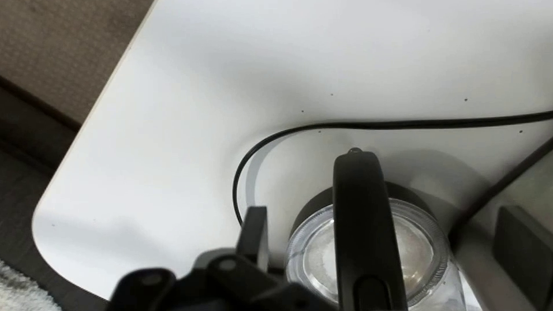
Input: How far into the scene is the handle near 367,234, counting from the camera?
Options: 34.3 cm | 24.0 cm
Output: 24.0 cm
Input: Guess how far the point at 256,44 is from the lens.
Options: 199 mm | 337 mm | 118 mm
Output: 337 mm
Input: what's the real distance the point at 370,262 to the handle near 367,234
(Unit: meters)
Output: 0.017 m
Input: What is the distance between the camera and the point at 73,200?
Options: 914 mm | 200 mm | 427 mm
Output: 427 mm
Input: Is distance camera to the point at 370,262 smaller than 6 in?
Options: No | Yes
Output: No
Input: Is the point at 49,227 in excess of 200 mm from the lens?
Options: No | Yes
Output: Yes
